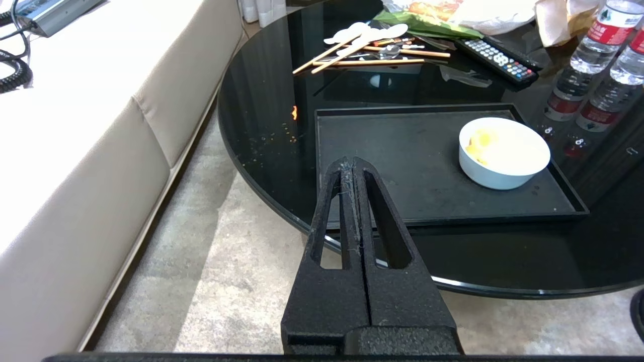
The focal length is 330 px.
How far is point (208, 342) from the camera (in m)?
0.780
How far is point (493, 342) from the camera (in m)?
0.757
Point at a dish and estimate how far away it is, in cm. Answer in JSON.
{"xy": [503, 153], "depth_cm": 51.2}
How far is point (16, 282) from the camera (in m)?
0.497
